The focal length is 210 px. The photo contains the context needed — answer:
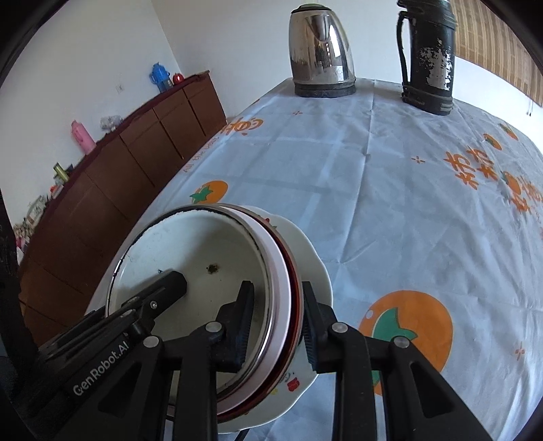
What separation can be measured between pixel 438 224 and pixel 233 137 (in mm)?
352

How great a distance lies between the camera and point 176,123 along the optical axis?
1650mm

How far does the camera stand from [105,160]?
1.155 metres

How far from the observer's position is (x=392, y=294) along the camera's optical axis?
0.147 metres

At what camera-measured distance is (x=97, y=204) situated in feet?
3.964

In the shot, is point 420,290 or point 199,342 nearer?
point 199,342

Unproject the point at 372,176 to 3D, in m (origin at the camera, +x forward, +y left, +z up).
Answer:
(0.224, -0.119, 0.068)

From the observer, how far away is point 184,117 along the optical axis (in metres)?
1.687

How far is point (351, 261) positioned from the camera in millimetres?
173

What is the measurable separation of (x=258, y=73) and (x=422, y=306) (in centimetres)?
217.6

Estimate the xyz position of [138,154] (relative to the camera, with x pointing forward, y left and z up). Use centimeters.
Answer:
(141.8, 115.7, 68.0)

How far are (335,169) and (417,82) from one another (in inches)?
13.39

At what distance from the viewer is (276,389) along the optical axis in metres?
0.096

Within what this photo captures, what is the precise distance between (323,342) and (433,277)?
14.3 centimetres

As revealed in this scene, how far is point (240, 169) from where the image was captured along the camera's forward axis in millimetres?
285

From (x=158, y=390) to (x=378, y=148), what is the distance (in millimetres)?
329

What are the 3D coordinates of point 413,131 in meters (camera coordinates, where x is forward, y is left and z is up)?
(0.264, -0.237, 0.173)

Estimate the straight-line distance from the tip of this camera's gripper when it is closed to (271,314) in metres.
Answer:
0.055

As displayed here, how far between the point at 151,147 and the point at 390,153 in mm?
1895

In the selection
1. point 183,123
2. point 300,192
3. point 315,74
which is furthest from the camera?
point 183,123

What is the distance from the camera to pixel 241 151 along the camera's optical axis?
0.315 m

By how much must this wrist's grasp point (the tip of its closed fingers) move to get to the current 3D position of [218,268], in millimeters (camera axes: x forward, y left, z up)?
(11, 39, 12)

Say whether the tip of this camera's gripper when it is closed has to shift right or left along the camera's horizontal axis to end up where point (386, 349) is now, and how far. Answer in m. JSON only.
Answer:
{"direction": "right", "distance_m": 0.044}

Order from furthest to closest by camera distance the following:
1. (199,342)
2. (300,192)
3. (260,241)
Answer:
(300,192)
(260,241)
(199,342)

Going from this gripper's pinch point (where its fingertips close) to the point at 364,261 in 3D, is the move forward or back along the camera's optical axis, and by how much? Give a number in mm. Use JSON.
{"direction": "forward", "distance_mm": 41}

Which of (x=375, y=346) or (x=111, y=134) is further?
(x=111, y=134)

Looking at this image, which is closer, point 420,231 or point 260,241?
point 260,241
